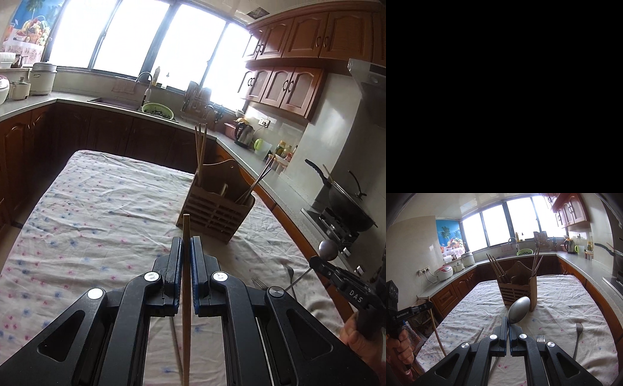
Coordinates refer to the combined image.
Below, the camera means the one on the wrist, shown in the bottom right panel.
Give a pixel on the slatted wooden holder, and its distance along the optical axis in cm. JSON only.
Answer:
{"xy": [517, 290], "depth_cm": 34.6}

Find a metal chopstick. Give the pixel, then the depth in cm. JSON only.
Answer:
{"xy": [479, 334], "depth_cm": 30.8}

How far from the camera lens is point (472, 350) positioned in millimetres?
63

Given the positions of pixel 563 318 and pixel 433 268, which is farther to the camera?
pixel 433 268

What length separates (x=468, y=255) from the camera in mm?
1661

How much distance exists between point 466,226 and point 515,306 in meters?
2.92

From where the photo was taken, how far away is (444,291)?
38.61 inches

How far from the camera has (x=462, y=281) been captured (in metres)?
1.31

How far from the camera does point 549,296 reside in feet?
1.36

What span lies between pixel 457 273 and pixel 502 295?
4.380ft

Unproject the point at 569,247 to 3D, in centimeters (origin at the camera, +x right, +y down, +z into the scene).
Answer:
(102.2, -77.1, 107.0)

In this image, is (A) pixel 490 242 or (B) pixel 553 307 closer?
(B) pixel 553 307

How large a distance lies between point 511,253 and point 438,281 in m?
1.60

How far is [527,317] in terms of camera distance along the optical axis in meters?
0.34

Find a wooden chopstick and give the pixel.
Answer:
(435,329)

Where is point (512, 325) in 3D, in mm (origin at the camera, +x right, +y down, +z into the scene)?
(7, 36, 102)

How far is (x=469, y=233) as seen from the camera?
2012mm

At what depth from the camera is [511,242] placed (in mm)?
1765

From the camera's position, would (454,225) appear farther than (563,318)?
Yes

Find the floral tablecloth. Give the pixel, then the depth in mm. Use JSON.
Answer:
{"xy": [563, 299], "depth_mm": 361}

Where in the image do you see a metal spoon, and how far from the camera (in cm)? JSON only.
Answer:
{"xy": [518, 310], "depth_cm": 10.7}

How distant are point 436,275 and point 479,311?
1.32 meters
